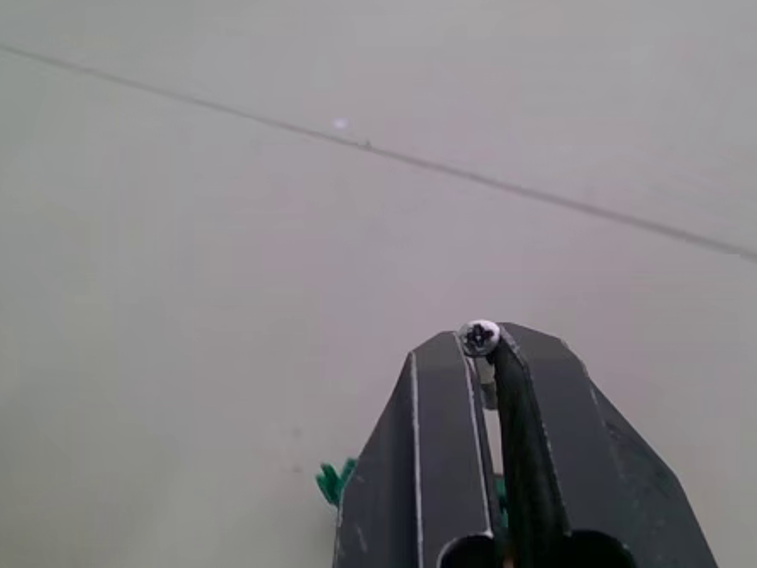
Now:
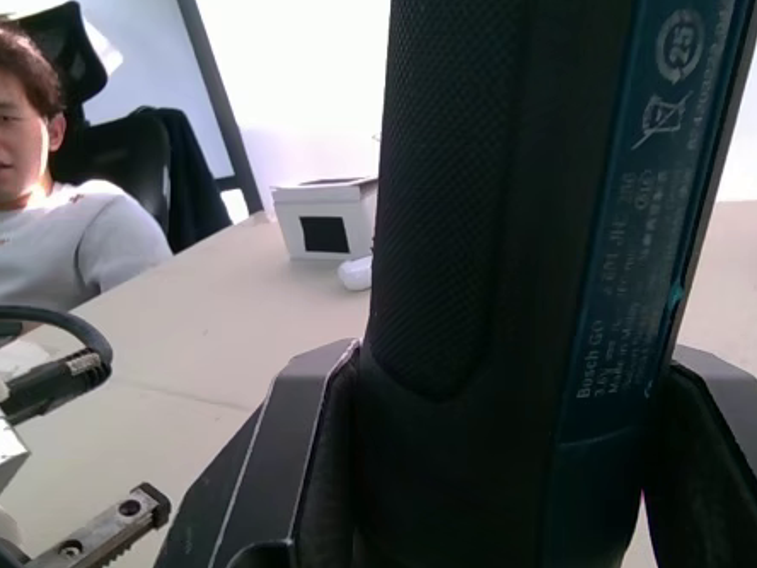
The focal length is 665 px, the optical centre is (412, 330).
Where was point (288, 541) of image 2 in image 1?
on the gripper
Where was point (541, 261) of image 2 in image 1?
moved
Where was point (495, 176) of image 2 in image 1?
moved
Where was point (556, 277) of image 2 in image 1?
moved
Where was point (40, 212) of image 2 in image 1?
out of view
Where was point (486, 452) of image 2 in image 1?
moved
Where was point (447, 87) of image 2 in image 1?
moved
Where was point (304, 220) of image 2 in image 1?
out of view
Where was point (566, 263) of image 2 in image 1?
moved
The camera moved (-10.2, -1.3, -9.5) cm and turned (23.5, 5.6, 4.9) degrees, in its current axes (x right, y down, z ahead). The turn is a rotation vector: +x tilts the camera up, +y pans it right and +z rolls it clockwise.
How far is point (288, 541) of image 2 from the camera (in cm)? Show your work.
In image 1: it moves with the camera, so can't triangulate
Depth ≈ 5.8 cm
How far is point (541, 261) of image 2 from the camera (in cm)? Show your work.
In image 1: it moved, so can't triangulate
Depth ≈ 6.1 cm
